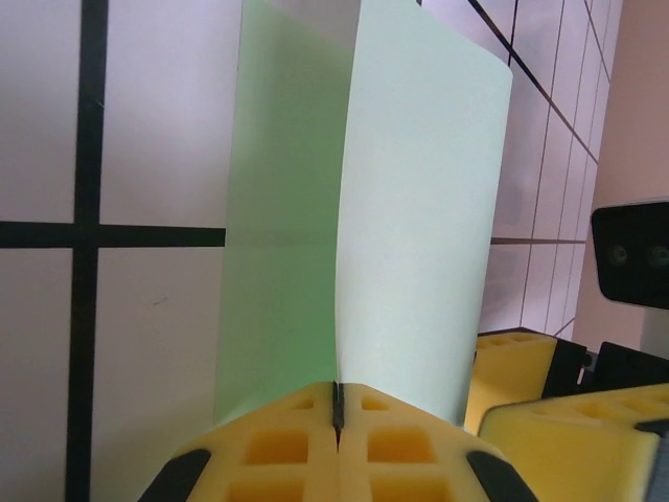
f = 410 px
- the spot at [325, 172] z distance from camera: 0.112 m.
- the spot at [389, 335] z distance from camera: 0.123 m.
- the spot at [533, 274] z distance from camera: 0.322 m.
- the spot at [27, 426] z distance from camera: 0.064 m.
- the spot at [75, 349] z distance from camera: 0.069 m.
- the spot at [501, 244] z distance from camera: 0.245 m.
